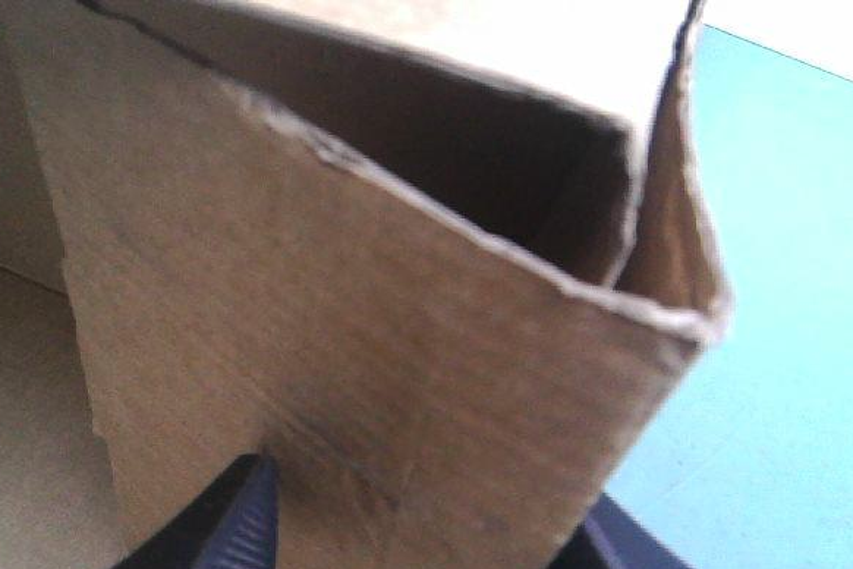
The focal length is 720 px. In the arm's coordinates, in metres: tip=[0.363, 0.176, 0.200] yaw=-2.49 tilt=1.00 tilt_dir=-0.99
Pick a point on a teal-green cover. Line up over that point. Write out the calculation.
Teal-green cover: at (795, 294)
Going straight down, the gripper lands at: (405, 508)
Gap right in the picture ≈ 0.190 m
Gap up in the picture ≈ 0.159 m
Picture right, in the arm's axes = (cos(yaw), sin(yaw)) = (cos(-2.49), sin(-2.49)) = (-0.795, -0.606)
Picture up, in the arm's axes = (-sin(yaw), cos(yaw)) = (0.606, -0.795)
Move = gap right × picture right + gap up × picture up = 0.190 × (-0.795, -0.606) + 0.159 × (0.606, -0.795) = (-0.055, -0.242) m
Target = tip + move = (0.363, 0.176) + (-0.055, -0.242) = (0.308, -0.066) m
Length of the move = √((-0.055)² + (-0.242)²) = 0.248 m
Lined up before the move (within 0.02 m)? 0.248 ≥ 0.02, so no
